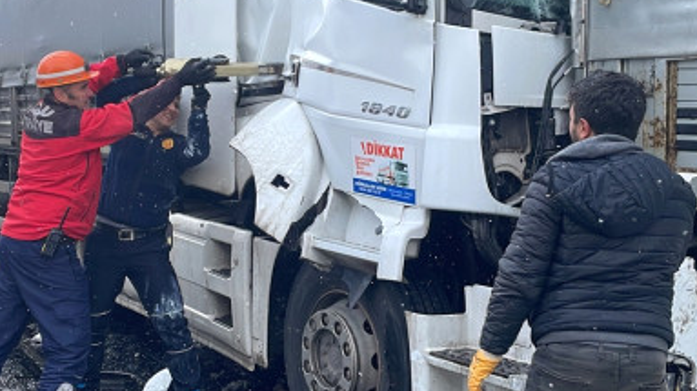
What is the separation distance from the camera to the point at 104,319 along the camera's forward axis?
517cm

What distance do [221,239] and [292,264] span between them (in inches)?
21.4

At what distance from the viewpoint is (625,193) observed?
2.73 m

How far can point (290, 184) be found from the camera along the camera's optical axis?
4.26 m

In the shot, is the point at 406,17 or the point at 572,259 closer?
the point at 572,259

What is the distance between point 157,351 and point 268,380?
1048 millimetres

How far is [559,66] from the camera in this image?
3859 mm

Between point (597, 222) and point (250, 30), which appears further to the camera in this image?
point (250, 30)

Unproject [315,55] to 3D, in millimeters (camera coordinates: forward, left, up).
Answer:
(4175, 140, 596)

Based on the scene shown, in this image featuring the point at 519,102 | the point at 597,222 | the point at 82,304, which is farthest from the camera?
the point at 82,304

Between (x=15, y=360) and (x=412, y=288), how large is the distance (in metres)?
3.34

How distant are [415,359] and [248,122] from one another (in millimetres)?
1473

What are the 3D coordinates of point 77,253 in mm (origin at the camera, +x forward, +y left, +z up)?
(4630, 1295, -279)

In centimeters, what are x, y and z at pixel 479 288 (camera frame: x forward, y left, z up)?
(383, -50, -35)

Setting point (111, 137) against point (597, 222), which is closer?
point (597, 222)

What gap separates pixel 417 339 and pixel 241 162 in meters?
1.65

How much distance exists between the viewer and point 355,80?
4.05 metres

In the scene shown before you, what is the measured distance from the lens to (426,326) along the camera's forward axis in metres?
3.78

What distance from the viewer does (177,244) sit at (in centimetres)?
555

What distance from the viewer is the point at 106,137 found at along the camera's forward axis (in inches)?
174

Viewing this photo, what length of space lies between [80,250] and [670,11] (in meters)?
3.05

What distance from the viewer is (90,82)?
16.2 ft

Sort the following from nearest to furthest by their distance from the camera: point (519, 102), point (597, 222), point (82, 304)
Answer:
1. point (597, 222)
2. point (519, 102)
3. point (82, 304)
